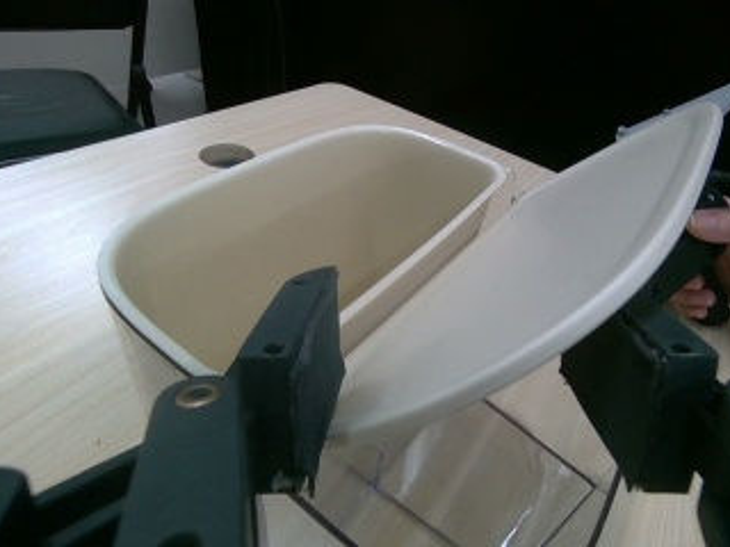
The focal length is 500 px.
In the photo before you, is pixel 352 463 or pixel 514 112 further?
pixel 514 112

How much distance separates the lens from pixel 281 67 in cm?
139.8

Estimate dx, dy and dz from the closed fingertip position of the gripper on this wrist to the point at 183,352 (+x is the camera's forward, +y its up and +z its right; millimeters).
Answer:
(5, -11, -60)

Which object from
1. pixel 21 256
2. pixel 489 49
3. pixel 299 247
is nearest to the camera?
pixel 299 247

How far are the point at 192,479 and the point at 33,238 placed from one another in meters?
0.367

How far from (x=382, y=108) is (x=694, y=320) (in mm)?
425

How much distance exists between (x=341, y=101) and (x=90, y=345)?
0.437m

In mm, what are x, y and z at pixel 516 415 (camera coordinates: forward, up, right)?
(281, -83, 88)

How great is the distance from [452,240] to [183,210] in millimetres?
91

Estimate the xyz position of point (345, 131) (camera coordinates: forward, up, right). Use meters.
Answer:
(0.221, 0.063, -0.008)

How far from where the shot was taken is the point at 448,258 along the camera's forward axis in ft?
0.586

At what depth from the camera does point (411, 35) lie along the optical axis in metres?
1.032

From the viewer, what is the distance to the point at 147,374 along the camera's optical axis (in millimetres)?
138

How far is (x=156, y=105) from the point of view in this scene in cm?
170.7

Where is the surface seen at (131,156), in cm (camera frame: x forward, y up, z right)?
(45.6, 10.5, -20.7)

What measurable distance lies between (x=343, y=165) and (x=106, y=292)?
0.121 m

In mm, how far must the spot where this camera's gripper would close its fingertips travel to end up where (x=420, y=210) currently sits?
128

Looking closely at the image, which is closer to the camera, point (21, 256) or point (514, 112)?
point (21, 256)

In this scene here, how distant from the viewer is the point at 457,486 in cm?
24.4

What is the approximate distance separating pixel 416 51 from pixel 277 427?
109.1 cm

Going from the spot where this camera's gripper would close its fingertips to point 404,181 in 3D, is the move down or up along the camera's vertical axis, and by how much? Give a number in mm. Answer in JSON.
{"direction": "up", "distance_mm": 51}

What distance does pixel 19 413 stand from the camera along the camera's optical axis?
25.3cm

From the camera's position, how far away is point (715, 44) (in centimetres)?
64.9

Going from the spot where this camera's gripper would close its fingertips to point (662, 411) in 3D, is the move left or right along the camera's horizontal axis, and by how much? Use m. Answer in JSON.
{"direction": "right", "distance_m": 0.024}

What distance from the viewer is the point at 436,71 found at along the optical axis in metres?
1.023

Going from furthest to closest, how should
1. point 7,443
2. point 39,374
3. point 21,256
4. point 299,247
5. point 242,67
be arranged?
point 242,67 → point 21,256 → point 39,374 → point 7,443 → point 299,247

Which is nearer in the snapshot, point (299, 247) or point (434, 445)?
point (299, 247)
